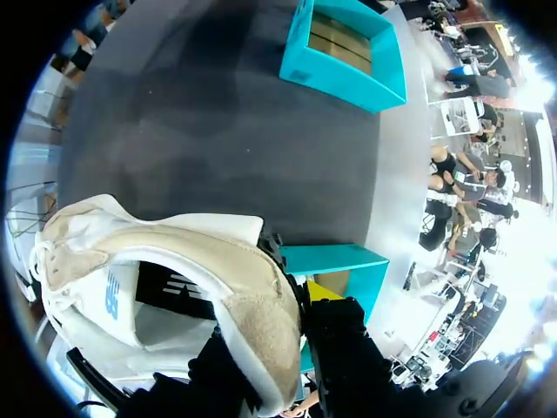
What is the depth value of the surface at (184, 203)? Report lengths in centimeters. 34.2
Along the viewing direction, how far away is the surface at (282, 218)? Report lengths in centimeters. 42.9
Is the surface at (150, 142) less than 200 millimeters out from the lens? No
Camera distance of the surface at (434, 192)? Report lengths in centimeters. 150.5
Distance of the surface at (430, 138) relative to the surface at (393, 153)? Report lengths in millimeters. 340
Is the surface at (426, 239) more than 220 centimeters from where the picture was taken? No
